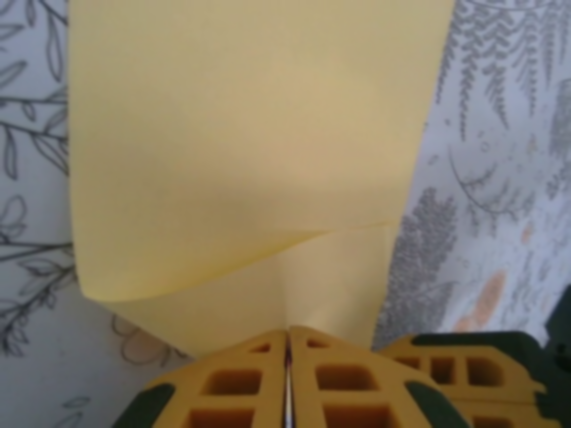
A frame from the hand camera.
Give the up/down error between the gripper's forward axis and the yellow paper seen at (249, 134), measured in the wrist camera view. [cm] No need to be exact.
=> Around 5 cm up, I think.
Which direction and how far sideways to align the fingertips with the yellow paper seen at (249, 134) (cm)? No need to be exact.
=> Maybe 1 cm left.
